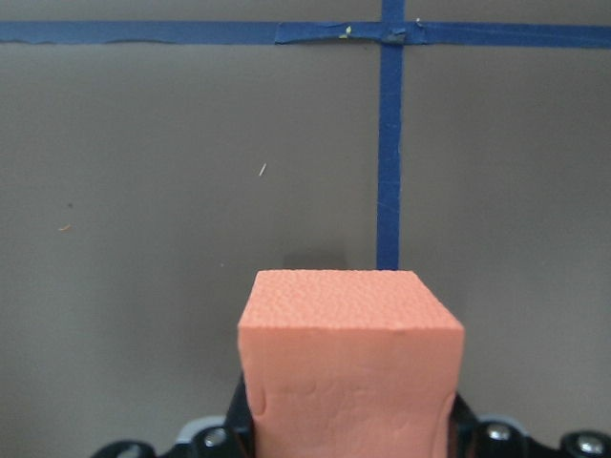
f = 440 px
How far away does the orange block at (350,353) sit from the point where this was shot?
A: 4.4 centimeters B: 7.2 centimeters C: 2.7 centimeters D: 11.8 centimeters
D: 11.8 centimeters

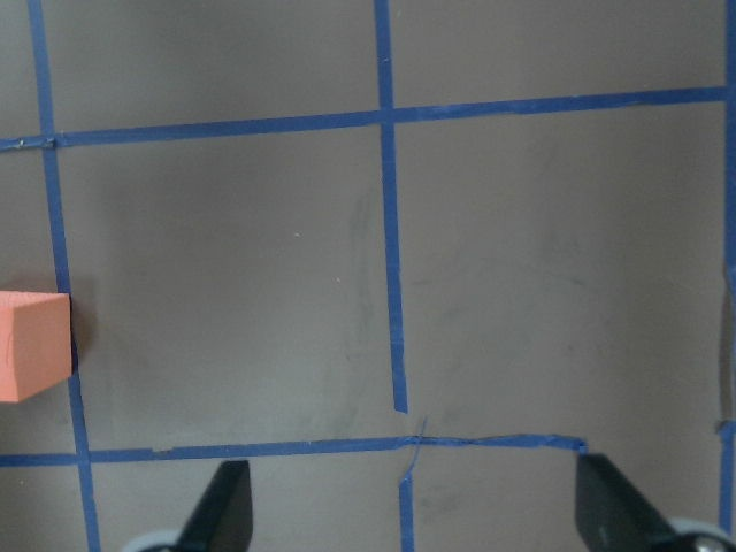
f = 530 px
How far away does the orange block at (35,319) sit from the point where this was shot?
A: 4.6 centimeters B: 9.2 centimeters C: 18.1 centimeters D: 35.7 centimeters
D: 35.7 centimeters

